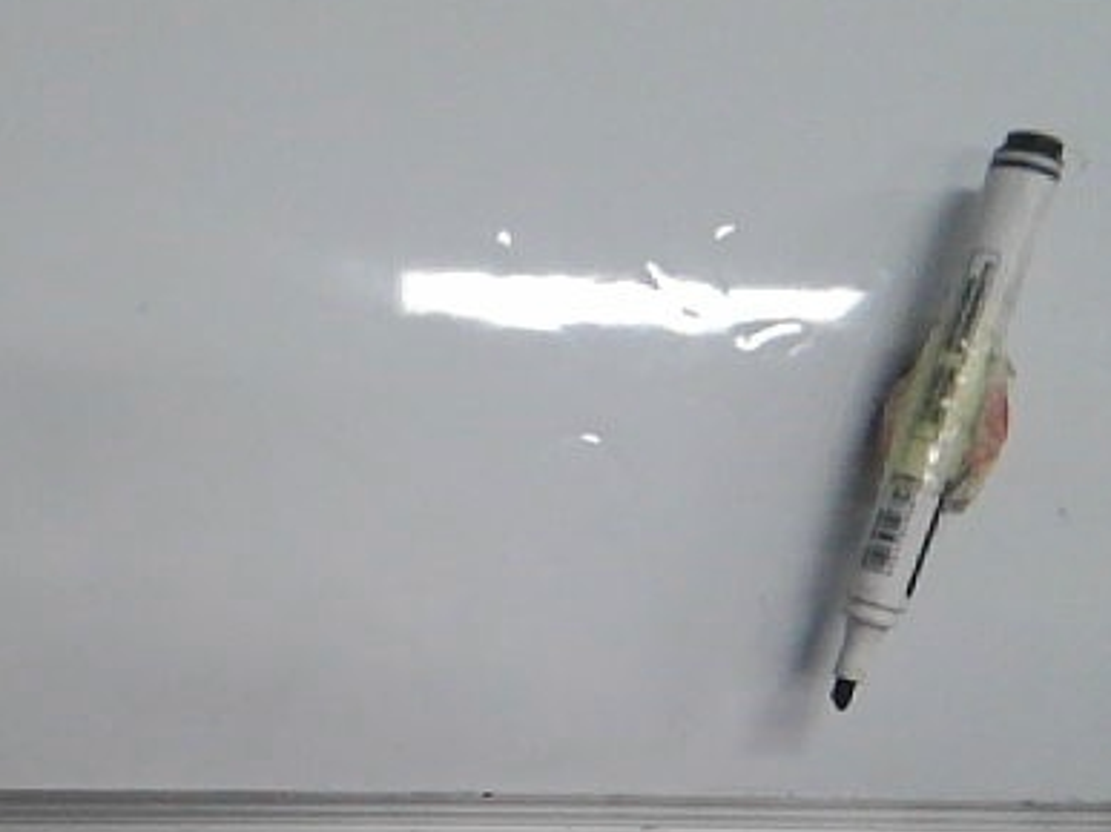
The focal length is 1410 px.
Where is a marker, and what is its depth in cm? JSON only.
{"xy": [937, 405], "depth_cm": 31.9}
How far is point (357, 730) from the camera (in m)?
0.349
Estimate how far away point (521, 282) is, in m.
0.335
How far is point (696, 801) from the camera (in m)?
0.357
